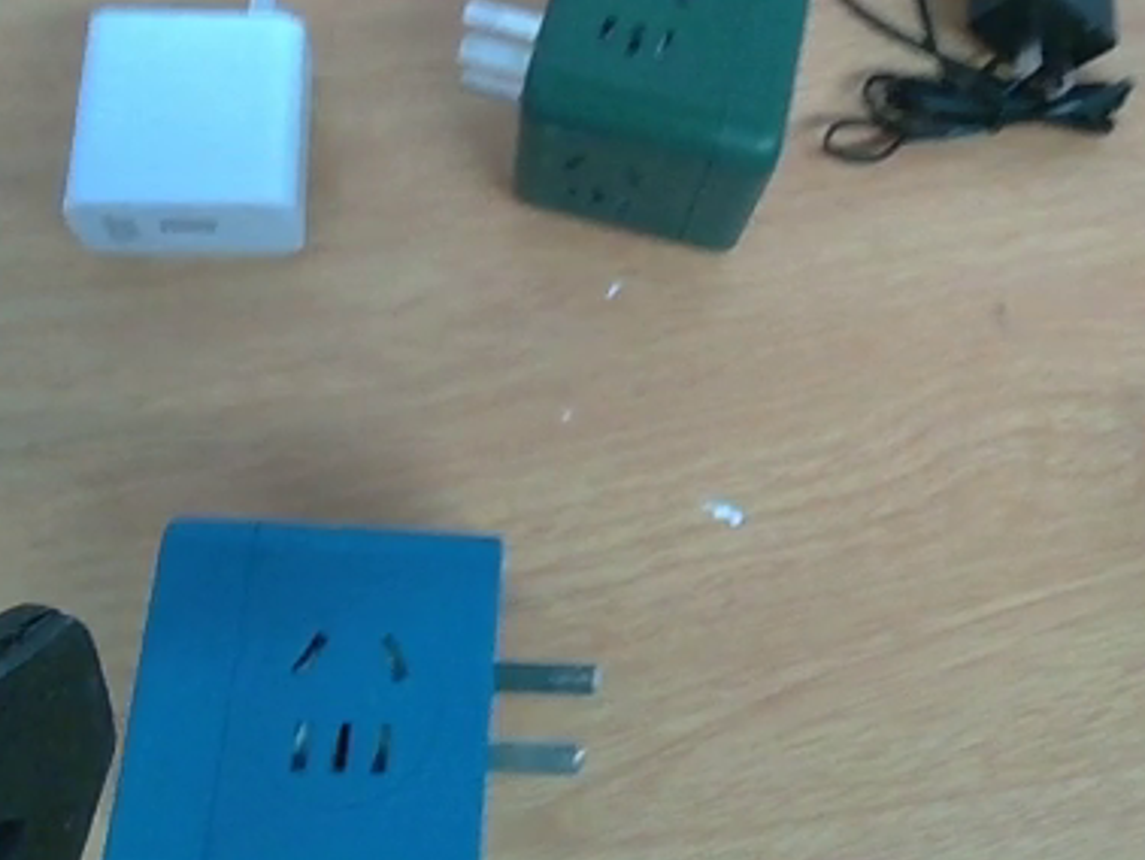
Operator: In image coordinates where x increases rightward, what sign, negative or positive, does the horizontal displacement from the white charger at (189, 131) to the green cube at (658, 80) have?
Robot: positive
Operator: Would light from a torch held at the green cube at (658, 80) have to travel right or left across the picture to reach the white charger at (189, 131)?
Robot: left
